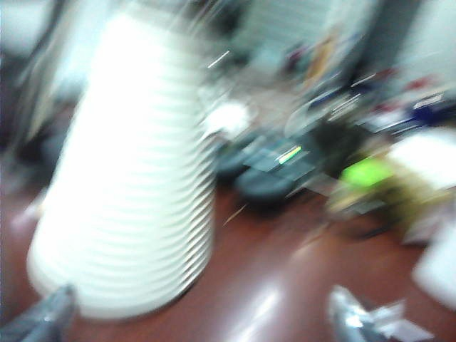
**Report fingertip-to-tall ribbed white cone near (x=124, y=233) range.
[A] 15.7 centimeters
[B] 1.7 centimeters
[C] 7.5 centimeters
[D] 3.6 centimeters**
A

